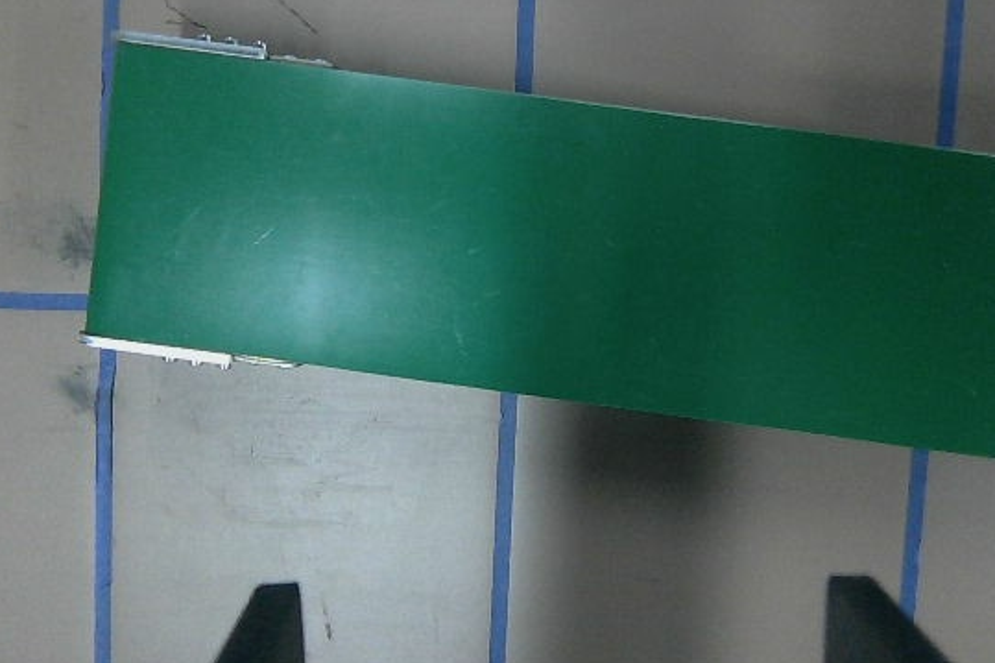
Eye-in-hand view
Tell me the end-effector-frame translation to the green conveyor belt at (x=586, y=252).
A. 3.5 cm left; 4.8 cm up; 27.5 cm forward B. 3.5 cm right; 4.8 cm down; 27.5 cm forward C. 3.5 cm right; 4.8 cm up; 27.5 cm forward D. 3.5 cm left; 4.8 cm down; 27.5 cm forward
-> C. 3.5 cm right; 4.8 cm up; 27.5 cm forward
